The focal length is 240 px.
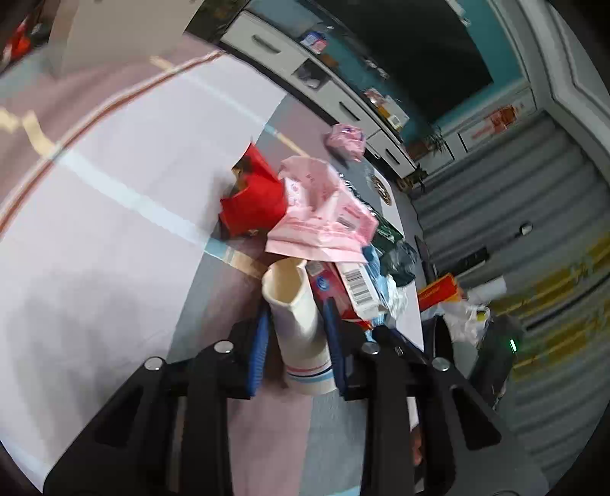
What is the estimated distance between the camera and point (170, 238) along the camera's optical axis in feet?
0.493

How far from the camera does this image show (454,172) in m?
2.199

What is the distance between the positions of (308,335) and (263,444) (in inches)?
4.06

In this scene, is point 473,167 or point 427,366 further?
point 473,167

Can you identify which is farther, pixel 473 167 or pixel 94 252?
pixel 473 167

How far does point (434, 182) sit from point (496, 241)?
1.106m

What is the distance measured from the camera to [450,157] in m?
2.119

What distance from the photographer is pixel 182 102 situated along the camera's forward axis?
20.8cm

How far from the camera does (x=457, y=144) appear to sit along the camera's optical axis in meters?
1.963

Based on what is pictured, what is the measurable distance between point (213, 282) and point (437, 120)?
2.500 m

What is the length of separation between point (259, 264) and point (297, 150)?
0.668ft

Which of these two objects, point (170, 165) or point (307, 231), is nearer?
point (307, 231)

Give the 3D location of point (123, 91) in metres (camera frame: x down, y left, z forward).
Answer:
(-0.162, 0.181, 0.155)

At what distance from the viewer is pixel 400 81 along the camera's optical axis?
1.515m

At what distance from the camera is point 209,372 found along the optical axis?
0.213 ft

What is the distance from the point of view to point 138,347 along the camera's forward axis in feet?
0.348

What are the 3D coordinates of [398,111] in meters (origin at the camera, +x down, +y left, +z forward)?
(-1.244, -0.966, 1.782)

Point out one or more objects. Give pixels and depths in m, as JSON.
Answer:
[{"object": "rug", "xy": [114, 243], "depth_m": 0.119}]
